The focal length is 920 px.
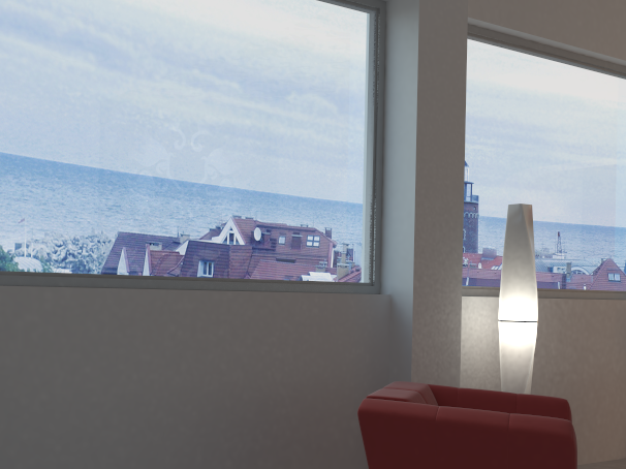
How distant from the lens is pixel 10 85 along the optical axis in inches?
173

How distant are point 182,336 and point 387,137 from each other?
1844mm

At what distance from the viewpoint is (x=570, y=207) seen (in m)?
6.74

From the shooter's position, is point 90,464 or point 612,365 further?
point 612,365

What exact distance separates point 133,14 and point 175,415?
81.1 inches

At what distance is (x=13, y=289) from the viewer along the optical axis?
4220 millimetres

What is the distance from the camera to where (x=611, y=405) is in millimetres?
6735

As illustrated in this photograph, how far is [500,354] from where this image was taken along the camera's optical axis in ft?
18.4

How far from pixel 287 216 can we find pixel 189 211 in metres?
0.63

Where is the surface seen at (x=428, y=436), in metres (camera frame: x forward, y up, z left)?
(3.85, -0.86, -0.49)

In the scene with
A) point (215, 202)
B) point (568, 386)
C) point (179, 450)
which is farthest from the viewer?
point (568, 386)

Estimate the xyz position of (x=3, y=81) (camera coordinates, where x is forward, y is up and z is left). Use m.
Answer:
(4.38, 0.72, 1.45)

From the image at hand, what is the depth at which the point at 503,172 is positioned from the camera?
6.33 meters

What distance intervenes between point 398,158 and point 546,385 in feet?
6.68

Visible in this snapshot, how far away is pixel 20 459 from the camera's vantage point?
165 inches

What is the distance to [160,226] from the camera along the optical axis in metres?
4.81

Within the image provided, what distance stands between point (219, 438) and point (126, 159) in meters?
1.53

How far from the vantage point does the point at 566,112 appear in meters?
6.74

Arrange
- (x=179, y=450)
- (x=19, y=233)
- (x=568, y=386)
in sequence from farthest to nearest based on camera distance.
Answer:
1. (x=568, y=386)
2. (x=179, y=450)
3. (x=19, y=233)

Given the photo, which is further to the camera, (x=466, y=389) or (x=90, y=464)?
(x=466, y=389)

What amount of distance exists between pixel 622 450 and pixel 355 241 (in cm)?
290

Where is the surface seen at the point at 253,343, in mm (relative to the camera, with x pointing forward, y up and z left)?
(4954, -592, 323)
